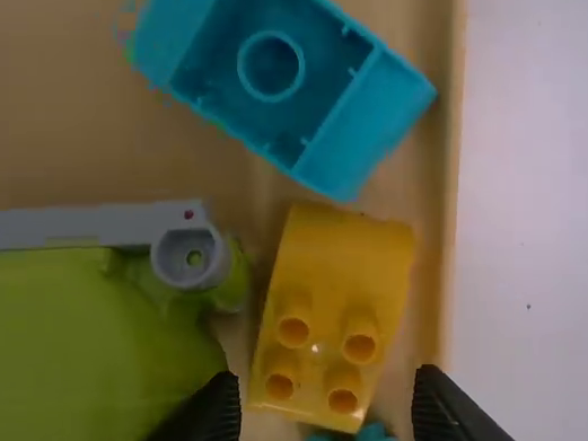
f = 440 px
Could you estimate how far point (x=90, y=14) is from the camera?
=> 0.108 m
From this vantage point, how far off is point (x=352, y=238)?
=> 0.103 m
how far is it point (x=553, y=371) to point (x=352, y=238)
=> 0.080 m
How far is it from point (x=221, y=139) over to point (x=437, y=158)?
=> 0.054 m
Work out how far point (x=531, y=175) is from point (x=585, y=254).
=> 0.028 m
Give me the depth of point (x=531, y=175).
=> 0.109 m
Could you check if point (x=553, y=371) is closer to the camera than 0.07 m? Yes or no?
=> no
